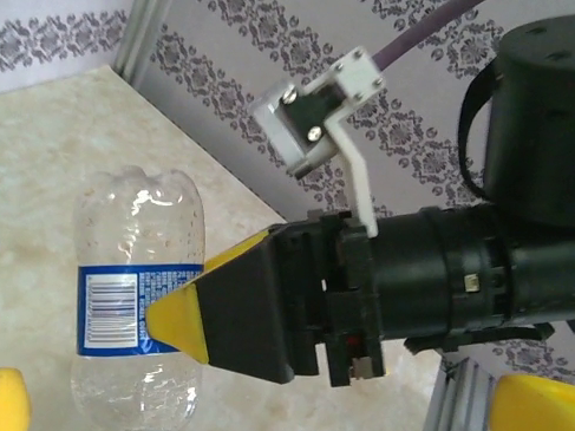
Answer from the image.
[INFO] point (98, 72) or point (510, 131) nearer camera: point (510, 131)
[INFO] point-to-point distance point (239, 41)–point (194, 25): 3.2 inches
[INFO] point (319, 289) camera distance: 7.6 inches
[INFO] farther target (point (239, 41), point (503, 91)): point (239, 41)
